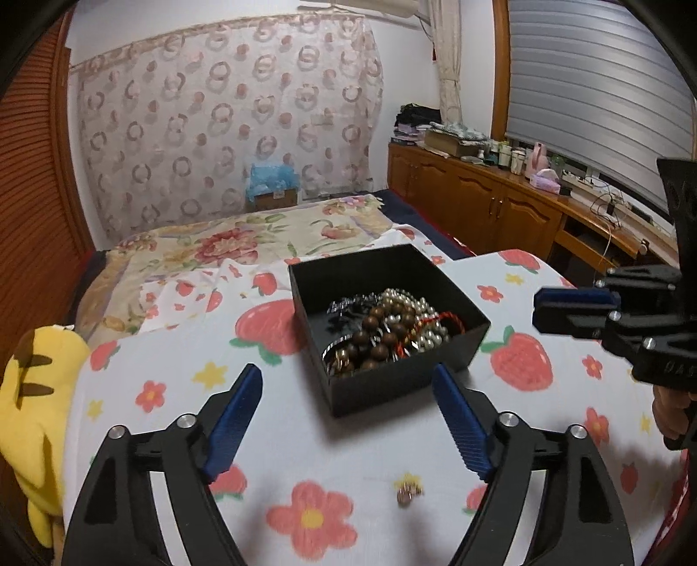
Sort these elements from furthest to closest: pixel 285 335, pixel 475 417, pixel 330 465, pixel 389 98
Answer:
pixel 389 98 > pixel 285 335 > pixel 330 465 > pixel 475 417

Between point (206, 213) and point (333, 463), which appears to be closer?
point (333, 463)

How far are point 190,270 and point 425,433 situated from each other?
3.055 ft

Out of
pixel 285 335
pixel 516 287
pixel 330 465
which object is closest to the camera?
pixel 330 465

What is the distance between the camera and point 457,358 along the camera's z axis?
193 mm

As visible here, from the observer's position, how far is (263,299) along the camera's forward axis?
69.4 centimetres

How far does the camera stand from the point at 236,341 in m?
0.240

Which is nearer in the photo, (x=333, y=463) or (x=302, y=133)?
(x=333, y=463)

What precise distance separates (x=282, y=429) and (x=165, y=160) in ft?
6.547

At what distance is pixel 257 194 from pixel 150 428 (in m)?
1.794

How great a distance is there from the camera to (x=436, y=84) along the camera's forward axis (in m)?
1.661

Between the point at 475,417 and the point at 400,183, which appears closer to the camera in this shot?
the point at 475,417

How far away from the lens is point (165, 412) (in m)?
0.172

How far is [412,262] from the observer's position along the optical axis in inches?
10.61

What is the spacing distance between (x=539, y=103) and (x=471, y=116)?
600mm

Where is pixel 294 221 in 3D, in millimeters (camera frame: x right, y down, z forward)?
(-238, -328, 1139)

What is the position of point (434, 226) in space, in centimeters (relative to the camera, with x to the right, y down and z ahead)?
(39.1, -31.7, 114.4)

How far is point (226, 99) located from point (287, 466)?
2.020 m

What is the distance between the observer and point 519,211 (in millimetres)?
1130

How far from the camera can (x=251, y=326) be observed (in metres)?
0.256

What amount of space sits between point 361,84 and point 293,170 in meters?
0.880

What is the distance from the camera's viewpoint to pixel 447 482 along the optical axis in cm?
14.2

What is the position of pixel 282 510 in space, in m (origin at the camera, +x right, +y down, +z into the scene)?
(-0.042, 0.137, 0.128)
